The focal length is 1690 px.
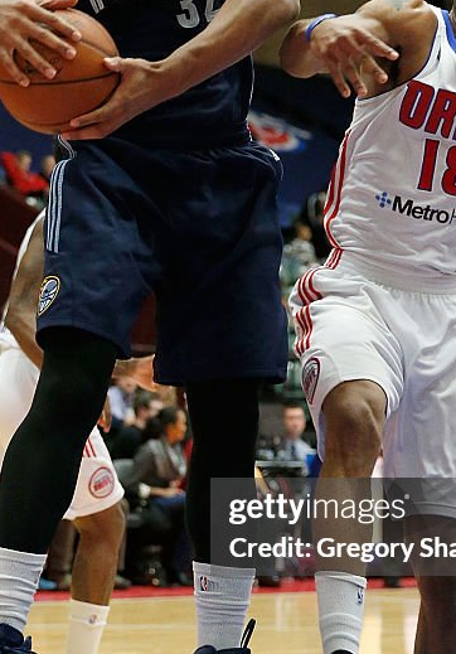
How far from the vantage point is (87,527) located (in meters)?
6.44

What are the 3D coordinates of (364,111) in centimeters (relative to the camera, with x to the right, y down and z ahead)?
(37, -59, 461)

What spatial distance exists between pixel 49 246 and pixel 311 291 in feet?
3.25

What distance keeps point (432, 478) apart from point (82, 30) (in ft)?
4.96

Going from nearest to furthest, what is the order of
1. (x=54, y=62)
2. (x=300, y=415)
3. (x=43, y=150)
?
1. (x=54, y=62)
2. (x=300, y=415)
3. (x=43, y=150)

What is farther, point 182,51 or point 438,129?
point 438,129

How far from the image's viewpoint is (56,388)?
369 centimetres

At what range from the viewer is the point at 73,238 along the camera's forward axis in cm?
374

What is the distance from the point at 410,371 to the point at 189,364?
70 centimetres

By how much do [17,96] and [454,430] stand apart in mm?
1469

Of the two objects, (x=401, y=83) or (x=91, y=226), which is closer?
(x=91, y=226)

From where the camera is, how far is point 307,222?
1928cm

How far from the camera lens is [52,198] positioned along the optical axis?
3875 mm

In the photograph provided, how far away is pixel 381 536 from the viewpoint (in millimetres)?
13391

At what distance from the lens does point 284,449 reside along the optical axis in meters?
13.2

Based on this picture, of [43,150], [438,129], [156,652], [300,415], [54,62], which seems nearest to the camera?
[54,62]

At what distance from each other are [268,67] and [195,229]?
21.7 meters

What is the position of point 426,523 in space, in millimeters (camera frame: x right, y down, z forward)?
(511, 506, 4335)

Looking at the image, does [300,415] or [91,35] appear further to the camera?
[300,415]

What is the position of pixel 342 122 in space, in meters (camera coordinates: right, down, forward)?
(1.72, -3.08, 25.40)

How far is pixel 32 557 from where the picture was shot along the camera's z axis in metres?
3.63

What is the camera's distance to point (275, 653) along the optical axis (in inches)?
347

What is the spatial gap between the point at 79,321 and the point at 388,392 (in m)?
0.94
